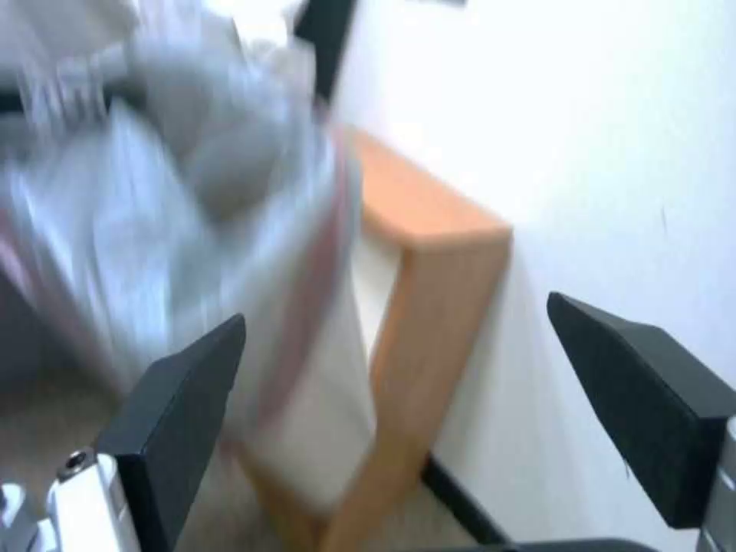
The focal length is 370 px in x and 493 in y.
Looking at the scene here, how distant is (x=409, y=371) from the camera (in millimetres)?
507

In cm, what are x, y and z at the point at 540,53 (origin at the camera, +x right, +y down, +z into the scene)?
(27.7, -27.2, 59.6)

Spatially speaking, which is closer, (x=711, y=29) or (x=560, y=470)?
(x=711, y=29)

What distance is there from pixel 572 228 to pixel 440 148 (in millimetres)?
260

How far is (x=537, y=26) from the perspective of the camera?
596 mm

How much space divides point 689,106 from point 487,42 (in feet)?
0.993

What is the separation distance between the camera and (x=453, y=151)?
0.703 metres

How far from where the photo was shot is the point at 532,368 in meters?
0.646

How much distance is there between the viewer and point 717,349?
0.491 metres

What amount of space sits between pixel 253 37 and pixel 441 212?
1.336 ft

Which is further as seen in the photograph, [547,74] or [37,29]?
[547,74]

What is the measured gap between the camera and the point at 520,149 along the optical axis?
0.628m

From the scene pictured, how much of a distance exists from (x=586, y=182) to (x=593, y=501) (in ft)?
1.269

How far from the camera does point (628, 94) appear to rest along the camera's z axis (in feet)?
1.738

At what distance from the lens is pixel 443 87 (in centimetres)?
70.4

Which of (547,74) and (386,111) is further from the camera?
(386,111)

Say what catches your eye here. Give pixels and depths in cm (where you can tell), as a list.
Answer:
- bag [152,229]
- bench [428,246]: 40.9 cm

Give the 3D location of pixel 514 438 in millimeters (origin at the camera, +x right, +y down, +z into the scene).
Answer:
(267, 220, 676)
